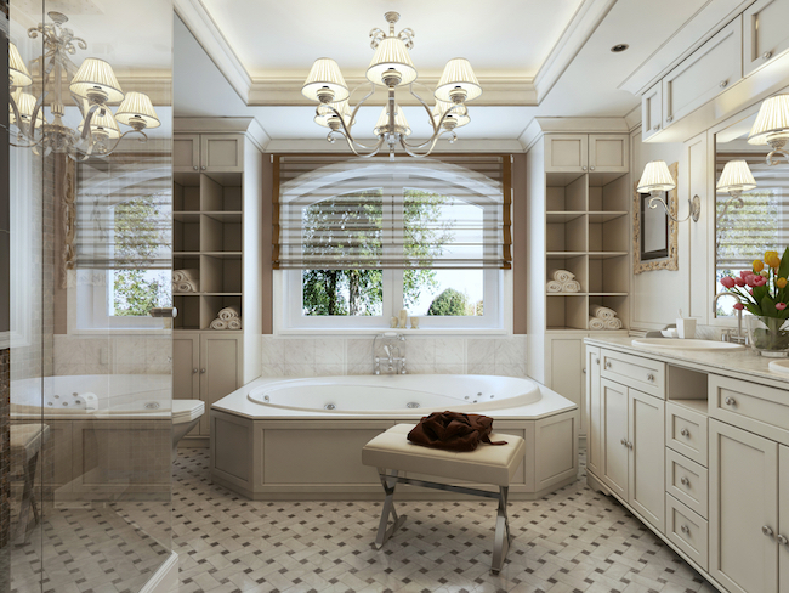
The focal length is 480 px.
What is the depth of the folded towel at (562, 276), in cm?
366.0
